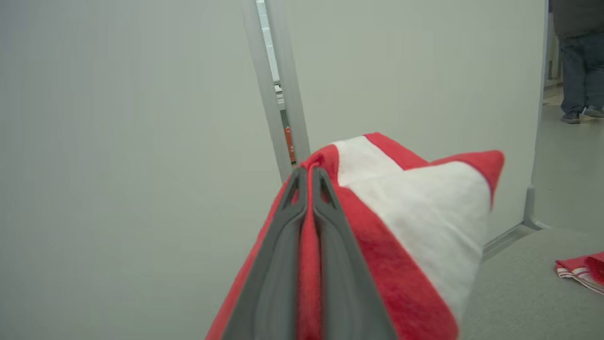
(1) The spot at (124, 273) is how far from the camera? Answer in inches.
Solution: 17.9 inches from the camera.
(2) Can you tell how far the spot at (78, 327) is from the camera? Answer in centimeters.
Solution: Maybe 44.4 centimeters.
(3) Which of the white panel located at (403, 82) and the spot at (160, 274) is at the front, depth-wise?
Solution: The spot at (160, 274) is closer.
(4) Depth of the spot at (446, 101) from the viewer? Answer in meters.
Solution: Depth: 0.612 meters.
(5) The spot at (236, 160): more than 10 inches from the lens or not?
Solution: yep
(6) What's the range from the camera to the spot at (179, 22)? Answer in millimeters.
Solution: Its depth is about 397 millimeters.
